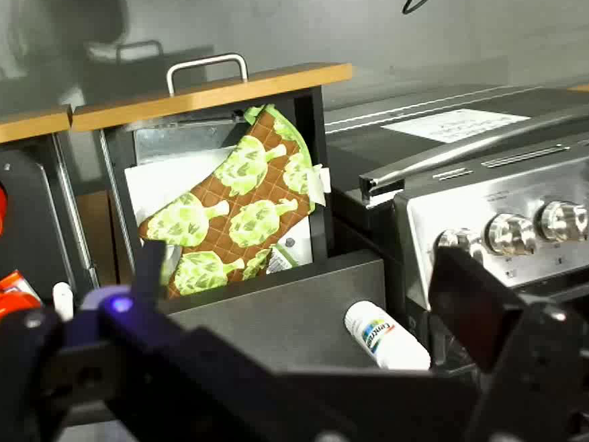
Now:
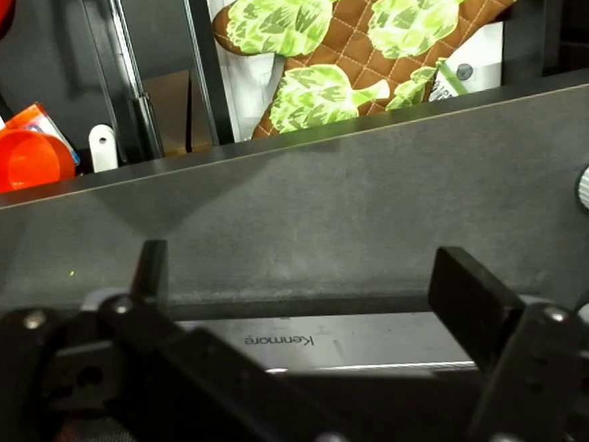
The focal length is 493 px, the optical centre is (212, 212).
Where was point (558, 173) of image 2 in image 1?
[333, 314]
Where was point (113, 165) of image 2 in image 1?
[69, 310]
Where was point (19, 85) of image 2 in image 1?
[4, 260]
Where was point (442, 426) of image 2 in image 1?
on the gripper
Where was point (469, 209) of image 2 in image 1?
[289, 336]
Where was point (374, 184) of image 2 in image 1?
[235, 327]
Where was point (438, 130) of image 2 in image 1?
[268, 296]
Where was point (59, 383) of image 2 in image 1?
on the gripper
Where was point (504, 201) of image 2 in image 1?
[308, 331]
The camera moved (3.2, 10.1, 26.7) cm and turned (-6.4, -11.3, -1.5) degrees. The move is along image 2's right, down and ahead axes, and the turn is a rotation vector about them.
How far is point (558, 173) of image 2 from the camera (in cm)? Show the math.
Match in image 1: (333, 314)
Lens distortion: small
Corrected for the turn = (333, 314) rotated by (6.4, 11.3, 1.5) degrees = (437, 267)
Parallax in x = 437 - 558 = -121 px
Pixels from centre = 437 - 212 = 225 px
Depth = (focal length * move right - pixels from centre * move ahead) / parallax = (493 * 3.2 - 225 * 26.7) / (-121) = (1577.6 - 6007.5) / (-121) = -4429.9 / (-121) = 36.6 cm
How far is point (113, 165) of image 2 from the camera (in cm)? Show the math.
Match in image 1: (69, 310)
Lens distortion: small
Corrected for the turn = (69, 310) rotated by (6.4, 11.3, 1.5) degrees = (170, 249)
Parallax in y = 249 - 165 = 84 px
Pixels from centre = 249 - 212 = 37 px
Depth = (focal length * move down - pixels from centre * move ahead) / parallax = (493 * 10.1 - 37 * 26.7) / 84 = (4979.3 - 987.9) / 84 = 3991.4 / 84 = 47.5 cm
